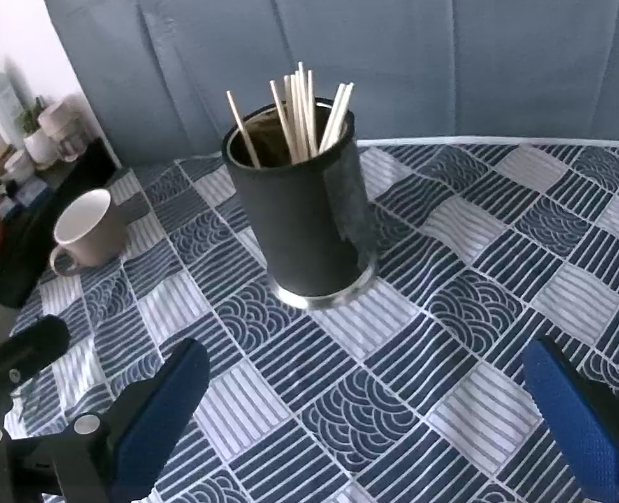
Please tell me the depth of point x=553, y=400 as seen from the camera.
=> about 0.086 m
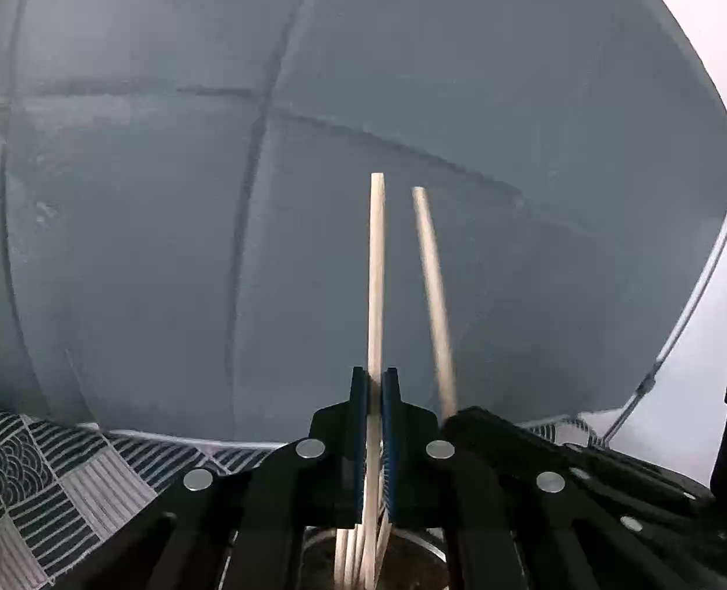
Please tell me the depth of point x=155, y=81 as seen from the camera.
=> about 0.156 m
